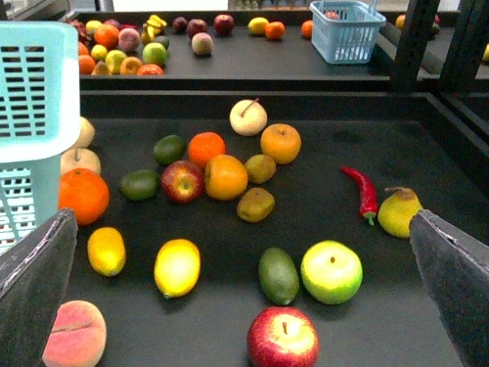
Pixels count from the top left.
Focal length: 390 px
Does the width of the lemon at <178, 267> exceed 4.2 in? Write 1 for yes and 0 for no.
0
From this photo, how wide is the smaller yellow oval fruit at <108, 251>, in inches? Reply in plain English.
Measured across, the smaller yellow oval fruit at <108, 251> comes to 2.3 in.
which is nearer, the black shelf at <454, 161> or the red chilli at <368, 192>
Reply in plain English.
Checking the black shelf at <454, 161> against the red chilli at <368, 192>, the one with less depth is the red chilli.
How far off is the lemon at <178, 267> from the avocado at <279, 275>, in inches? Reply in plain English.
The estimated distance from the lemon at <178, 267> to the avocado at <279, 275> is 5.7 in.
